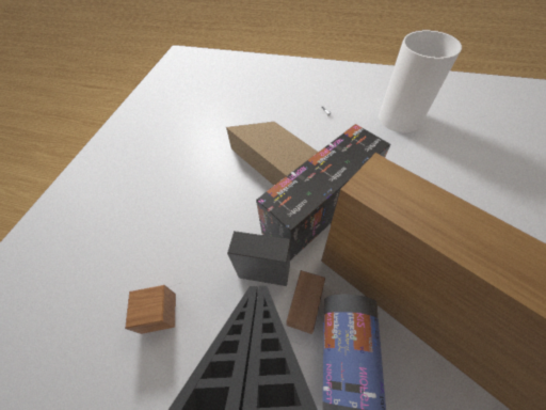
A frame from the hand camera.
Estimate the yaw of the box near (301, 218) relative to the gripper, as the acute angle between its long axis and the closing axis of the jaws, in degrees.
40°.
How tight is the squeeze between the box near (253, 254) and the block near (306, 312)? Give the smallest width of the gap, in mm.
10 millimeters.
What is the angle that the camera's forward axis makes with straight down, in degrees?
33°.
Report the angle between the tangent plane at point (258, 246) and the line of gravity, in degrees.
90°.
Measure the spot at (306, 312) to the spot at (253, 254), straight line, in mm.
77 millimeters.
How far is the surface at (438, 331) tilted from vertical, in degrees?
0°.
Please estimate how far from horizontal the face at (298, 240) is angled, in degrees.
90°.
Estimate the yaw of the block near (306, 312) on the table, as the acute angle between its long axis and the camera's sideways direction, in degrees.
72°.
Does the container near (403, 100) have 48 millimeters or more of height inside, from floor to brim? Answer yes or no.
Yes.
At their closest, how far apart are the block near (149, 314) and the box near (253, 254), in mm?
69 millimeters.
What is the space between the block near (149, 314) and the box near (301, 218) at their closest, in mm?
115 millimeters.
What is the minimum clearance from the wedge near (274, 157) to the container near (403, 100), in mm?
112 millimeters.
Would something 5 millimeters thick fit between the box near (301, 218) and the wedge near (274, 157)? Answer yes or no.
Yes.
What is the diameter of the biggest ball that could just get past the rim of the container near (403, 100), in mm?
64 millimeters.
